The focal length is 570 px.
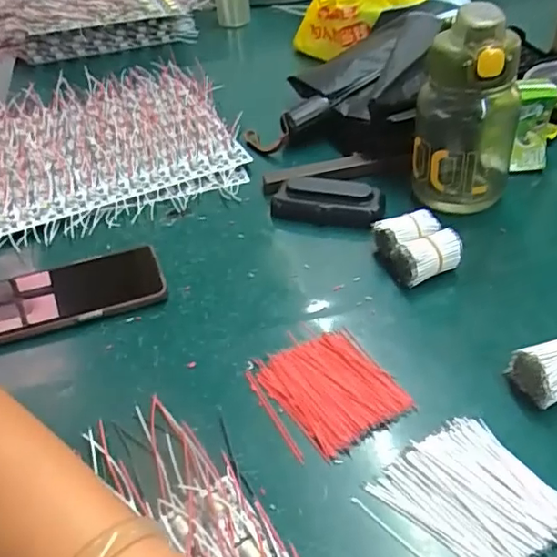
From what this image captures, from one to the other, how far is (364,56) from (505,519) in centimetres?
51.3

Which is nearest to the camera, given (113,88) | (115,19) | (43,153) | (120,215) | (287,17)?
(120,215)

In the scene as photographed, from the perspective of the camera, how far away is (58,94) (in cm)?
73.5

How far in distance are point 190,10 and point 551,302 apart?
0.760 meters

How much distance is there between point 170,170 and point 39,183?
0.137m

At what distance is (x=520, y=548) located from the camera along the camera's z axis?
0.300 metres

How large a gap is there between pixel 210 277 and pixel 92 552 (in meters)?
0.279

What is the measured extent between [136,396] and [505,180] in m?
0.396

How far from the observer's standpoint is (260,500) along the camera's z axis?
333 millimetres

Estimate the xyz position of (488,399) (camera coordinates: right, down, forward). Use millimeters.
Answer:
(140, 80, 377)

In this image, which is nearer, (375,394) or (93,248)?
(375,394)

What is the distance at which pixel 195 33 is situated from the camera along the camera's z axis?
0.936 metres

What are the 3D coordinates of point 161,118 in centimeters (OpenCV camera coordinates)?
(-14.3, -19.6, 69.3)

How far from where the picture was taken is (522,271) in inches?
18.69

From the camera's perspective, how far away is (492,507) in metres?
0.317

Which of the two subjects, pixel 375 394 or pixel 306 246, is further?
pixel 306 246

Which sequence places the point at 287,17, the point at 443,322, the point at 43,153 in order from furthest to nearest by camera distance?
the point at 287,17
the point at 43,153
the point at 443,322

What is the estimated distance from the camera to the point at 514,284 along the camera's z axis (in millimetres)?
465

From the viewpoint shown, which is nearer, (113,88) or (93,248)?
(93,248)

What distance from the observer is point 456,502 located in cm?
32.2

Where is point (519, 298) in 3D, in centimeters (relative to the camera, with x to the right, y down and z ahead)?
(19.2, 1.6, 45.1)

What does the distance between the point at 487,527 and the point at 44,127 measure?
63.2 centimetres

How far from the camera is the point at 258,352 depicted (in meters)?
0.420
